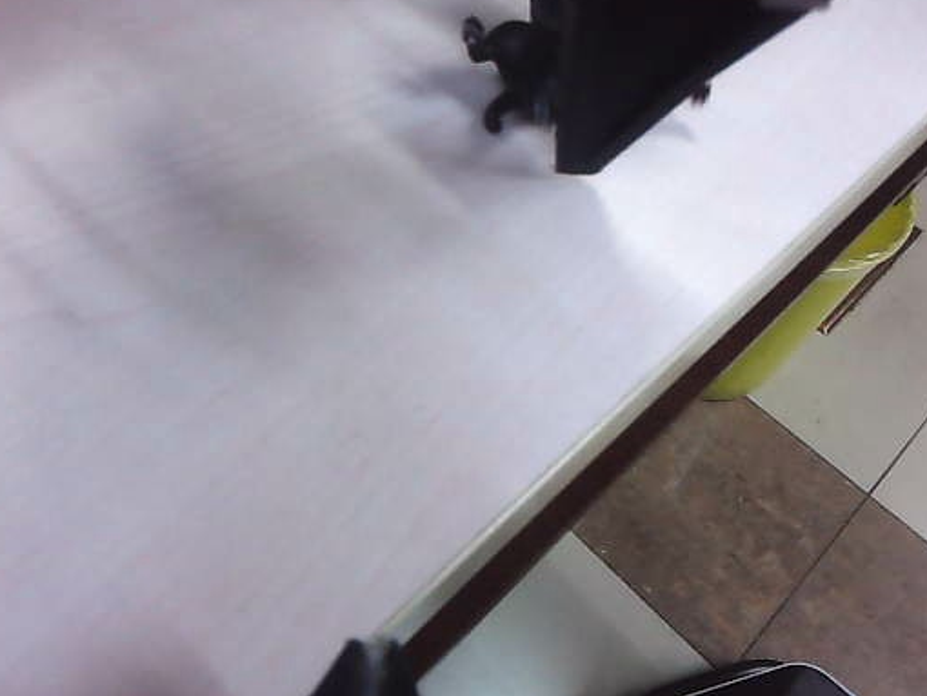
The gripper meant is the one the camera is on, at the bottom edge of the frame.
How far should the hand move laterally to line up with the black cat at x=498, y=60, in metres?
right: 0.018
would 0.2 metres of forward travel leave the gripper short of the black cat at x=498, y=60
no
